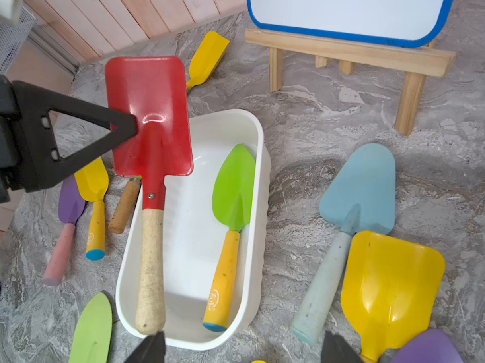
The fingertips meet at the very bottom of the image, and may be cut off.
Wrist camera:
Prompt: from the fingertips, is the wooden handle seen at (151, 267) under 8 cm away
Response: no

Prompt: From the jaws, how far left or right is the box seen at (193, 259), in centimeters?
Response: 7.0 cm to the left

Prompt: The red shovel seen at (149, 127), relative to the gripper: left side or right side?
Response: left

Prompt: What's the remaining forward stroke to the box seen at (193, 259), in centimeters?
Response: 21.6 cm

Prompt: find the forward offset of the red shovel seen at (149, 127) from the fingertips along the approach axis
Answer in centimeters.
Response: 16.1 cm

